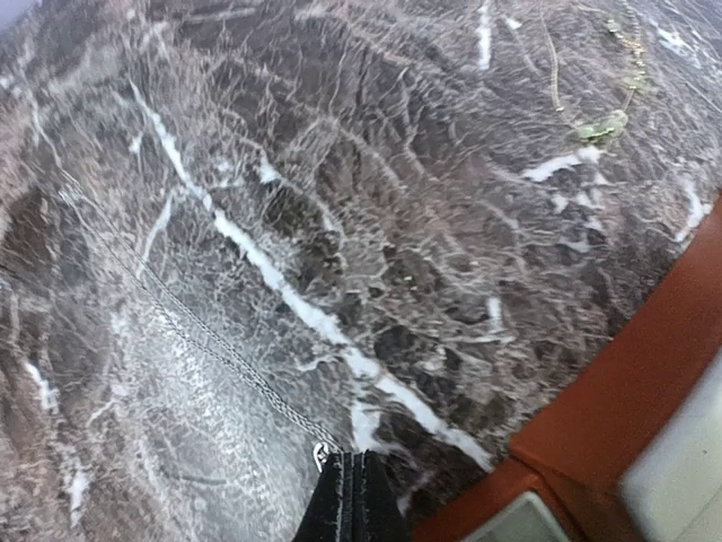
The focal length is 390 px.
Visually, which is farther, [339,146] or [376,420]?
[339,146]

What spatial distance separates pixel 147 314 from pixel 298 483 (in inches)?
3.19

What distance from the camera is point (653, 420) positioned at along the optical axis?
2.14 inches

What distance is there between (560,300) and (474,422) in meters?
0.05

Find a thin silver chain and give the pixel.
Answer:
(282,405)

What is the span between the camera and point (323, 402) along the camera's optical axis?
0.12 meters

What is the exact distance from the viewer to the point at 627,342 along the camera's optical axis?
0.10 meters

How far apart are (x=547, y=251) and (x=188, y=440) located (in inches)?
5.50

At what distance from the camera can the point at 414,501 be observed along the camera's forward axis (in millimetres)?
105

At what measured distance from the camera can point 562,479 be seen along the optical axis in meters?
0.07

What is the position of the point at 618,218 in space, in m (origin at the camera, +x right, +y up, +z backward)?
(0.102, 0.020, -0.122)

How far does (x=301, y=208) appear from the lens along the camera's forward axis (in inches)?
5.29

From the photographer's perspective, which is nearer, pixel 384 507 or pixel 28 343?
pixel 384 507

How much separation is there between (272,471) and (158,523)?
5.3cm

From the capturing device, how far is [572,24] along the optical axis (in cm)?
14.9

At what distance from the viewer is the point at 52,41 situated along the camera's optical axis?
0.20 meters

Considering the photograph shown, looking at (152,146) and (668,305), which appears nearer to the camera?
(668,305)

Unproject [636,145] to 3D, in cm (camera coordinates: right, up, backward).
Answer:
(12.3, 5.4, -12.9)
